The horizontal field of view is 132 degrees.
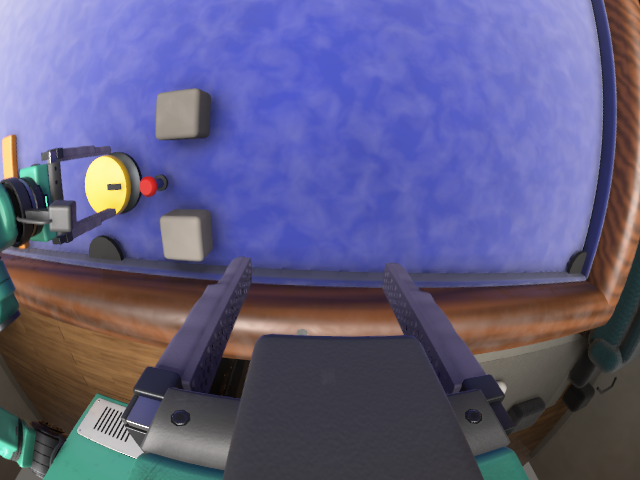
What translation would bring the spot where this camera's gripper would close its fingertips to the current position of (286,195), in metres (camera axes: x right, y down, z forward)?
(-0.049, -0.087, 0.243)

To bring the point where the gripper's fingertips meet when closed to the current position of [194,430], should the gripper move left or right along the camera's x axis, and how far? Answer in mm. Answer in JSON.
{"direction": "left", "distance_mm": 25}

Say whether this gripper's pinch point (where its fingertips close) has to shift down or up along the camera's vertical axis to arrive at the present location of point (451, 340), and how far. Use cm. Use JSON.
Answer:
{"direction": "down", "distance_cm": 1.8}

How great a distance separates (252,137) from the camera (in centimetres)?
38.0

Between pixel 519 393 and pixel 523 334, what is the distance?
2340 millimetres

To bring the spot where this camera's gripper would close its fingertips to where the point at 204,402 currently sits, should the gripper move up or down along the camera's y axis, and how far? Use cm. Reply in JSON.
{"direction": "down", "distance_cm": 1.7}

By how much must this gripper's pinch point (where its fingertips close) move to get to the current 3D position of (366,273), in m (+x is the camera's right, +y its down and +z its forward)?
(0.077, 0.034, 0.277)

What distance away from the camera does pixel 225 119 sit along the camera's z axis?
0.369 metres

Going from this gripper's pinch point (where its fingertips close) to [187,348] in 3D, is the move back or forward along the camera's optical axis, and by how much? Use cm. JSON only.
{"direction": "back", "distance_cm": 8.6}

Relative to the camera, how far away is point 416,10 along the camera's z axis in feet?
1.029

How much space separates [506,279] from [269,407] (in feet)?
1.764

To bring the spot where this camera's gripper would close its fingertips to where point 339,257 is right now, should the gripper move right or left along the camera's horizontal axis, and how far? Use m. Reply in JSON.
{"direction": "right", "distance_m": 0.032}

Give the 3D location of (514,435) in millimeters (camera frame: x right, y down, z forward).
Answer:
(2317, 2329, 2144)

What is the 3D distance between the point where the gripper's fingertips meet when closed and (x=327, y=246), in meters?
0.271

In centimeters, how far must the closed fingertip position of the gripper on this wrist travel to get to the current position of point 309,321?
20.7

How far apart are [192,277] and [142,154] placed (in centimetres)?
22.2

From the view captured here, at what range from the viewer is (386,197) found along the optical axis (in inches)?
16.32

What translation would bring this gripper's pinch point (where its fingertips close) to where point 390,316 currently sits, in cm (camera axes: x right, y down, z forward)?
(9.8, 8.5, 19.5)

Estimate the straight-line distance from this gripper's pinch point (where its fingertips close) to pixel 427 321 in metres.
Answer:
0.077

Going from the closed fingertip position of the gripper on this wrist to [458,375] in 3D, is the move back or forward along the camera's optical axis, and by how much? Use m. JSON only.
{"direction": "back", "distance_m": 0.091}
